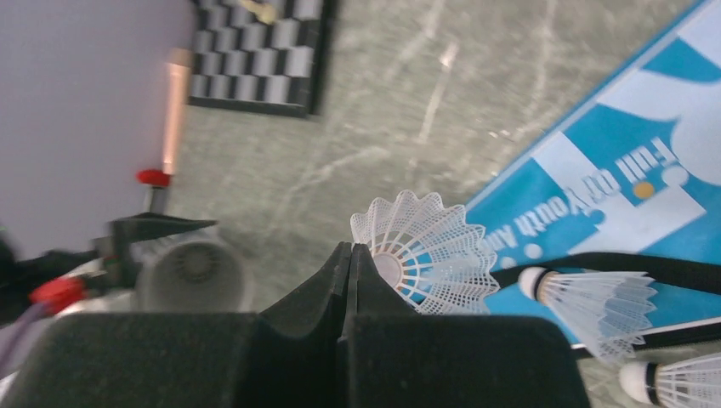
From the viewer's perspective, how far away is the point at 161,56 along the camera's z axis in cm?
66.5

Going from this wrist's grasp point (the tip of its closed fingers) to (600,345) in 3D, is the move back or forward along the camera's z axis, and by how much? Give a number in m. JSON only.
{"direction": "forward", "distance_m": 0.101}

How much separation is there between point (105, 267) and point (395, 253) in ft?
0.91

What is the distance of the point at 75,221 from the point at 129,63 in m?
0.30

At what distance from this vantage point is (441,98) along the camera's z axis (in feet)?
1.19

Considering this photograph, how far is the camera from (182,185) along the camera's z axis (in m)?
0.69

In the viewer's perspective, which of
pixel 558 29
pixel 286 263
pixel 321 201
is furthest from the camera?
pixel 286 263

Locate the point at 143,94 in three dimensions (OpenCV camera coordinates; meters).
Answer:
(-0.410, -0.197, 0.669)

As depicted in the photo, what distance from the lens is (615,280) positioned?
245 millimetres

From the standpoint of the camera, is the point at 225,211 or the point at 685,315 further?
the point at 225,211

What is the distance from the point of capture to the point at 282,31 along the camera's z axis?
1.581ft

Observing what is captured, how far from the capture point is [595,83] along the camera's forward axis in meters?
0.28

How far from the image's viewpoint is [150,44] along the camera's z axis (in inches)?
25.43

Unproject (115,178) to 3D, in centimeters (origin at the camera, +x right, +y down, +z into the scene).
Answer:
(-47.3, -4.5, 68.7)

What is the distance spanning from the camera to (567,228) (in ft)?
0.92

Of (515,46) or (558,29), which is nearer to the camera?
(558,29)

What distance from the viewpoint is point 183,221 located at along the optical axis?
405mm

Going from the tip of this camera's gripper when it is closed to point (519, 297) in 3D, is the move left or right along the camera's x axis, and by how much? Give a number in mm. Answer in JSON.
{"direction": "right", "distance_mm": 131}

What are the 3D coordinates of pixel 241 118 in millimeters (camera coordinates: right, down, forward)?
(-196, -130, 573)

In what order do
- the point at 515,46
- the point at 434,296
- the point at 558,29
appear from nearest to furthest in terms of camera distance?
the point at 434,296, the point at 558,29, the point at 515,46

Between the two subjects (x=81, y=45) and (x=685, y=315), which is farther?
(x=81, y=45)

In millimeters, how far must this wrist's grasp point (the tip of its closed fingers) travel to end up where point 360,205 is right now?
274

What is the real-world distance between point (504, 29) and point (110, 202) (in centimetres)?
73.4

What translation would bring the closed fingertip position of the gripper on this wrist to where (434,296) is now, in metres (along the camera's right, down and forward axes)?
(0.038, 0.026, 0.027)

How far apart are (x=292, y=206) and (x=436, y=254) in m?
0.34

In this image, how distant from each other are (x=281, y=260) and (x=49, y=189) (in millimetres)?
449

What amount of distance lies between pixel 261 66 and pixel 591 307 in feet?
1.55
